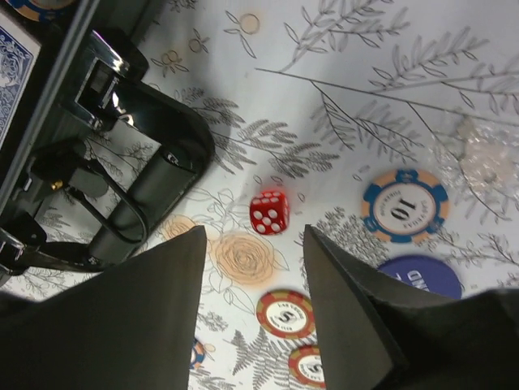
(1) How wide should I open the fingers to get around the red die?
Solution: 2.0 cm
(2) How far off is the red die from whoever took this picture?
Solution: 15.8 cm
